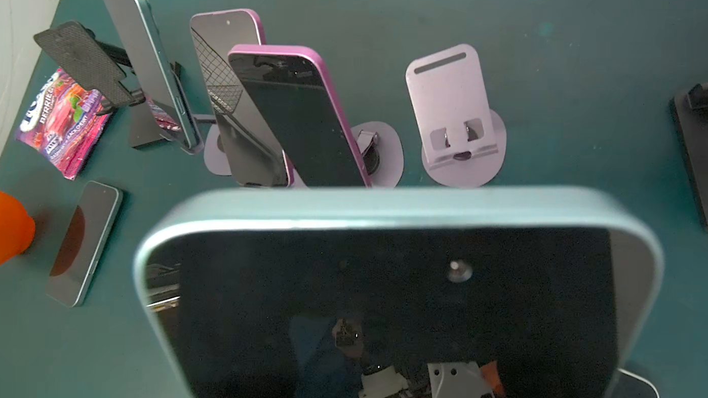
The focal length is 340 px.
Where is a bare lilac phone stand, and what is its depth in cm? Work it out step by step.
Pixel: (461, 130)
Opposite edges: (417, 125), (492, 110)
Apparent size = sqrt((492 - 417)**2 + (125 - 110)**2) = 76 px
Actual size ~ 6.0 cm
Distance from the camera = focal length * actual size / apparent size = 340 * 6.0 / 76 = 26.8 cm
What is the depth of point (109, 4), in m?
0.31
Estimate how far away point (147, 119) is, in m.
0.47
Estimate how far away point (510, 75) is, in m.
0.35
